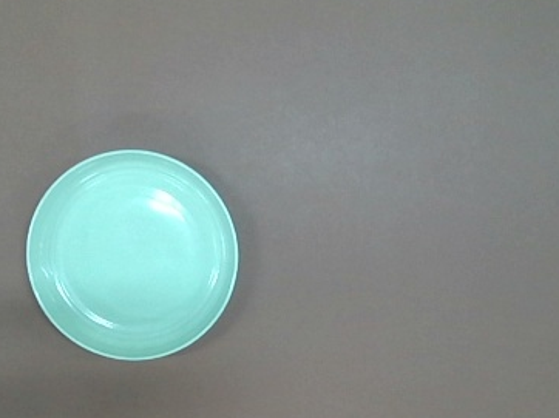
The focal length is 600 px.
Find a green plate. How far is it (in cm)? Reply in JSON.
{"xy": [130, 244], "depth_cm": 58.1}
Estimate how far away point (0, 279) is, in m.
0.587
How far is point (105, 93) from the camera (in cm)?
56.5
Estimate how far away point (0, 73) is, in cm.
56.0
